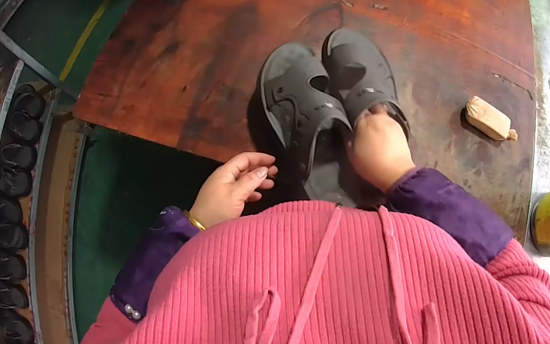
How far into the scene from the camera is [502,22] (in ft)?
1.604

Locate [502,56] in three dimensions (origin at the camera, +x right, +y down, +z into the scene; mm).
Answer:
(457, -261, 473)

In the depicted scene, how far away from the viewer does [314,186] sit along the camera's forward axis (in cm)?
40.7

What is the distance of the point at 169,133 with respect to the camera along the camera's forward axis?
470 mm

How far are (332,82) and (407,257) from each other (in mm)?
283

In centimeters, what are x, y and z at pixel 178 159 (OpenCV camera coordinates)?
(-35.6, -4.7, 106.9)

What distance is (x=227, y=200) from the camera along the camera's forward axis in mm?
352

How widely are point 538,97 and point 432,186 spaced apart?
44.2cm

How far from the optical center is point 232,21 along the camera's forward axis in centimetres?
51.1

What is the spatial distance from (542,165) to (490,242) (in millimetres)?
349

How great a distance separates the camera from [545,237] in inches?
14.07

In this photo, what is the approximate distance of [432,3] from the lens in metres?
0.506

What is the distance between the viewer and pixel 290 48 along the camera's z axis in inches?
16.70

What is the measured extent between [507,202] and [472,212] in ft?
0.728

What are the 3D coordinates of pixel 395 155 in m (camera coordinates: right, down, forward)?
(0.146, -0.022, 0.352)

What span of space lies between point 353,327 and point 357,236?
8.4 cm

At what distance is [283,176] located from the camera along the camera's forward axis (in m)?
0.424
